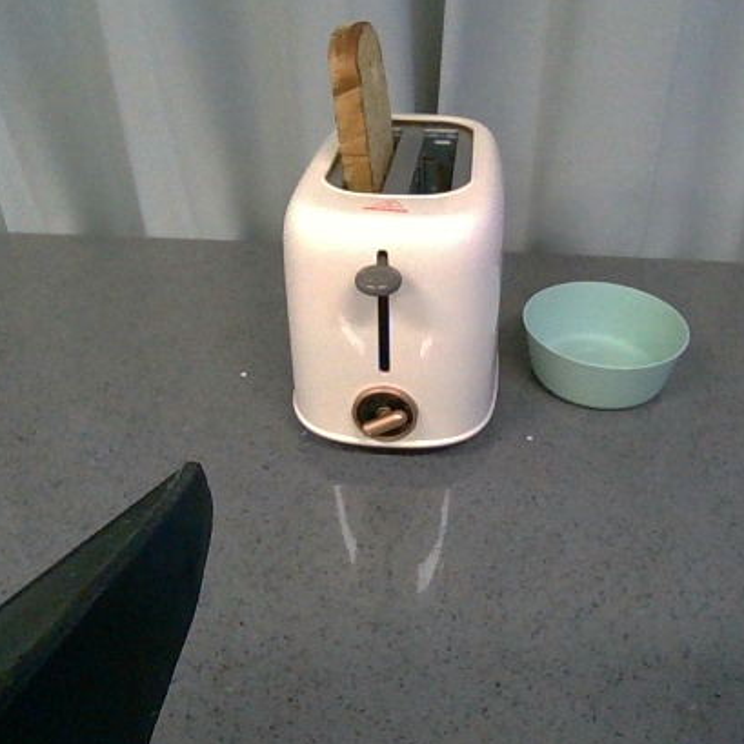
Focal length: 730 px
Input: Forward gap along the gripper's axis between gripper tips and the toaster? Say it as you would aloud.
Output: twenty-seven centimetres
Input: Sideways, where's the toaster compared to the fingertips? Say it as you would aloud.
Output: left three centimetres
